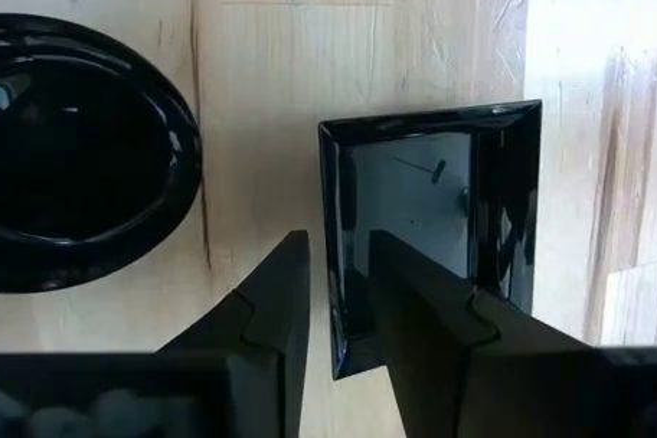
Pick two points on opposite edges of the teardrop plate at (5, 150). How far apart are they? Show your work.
Physical size ≈ 5.0 cm
Opposite edges: (23, 15), (23, 293)
Size in pixels = 293 - 15 = 278 px
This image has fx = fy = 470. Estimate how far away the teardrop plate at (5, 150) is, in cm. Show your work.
Distance = focal length * physical size / size in pixels = 470 * 5.0 / 278 = 8.5 cm
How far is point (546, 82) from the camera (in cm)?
14.0
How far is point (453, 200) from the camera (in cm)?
13.1
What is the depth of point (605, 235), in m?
0.162
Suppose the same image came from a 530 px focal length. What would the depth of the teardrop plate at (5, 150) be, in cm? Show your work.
Distance = focal length * physical size / size in pixels = 530 * 5.0 / 278 = 9.5 cm
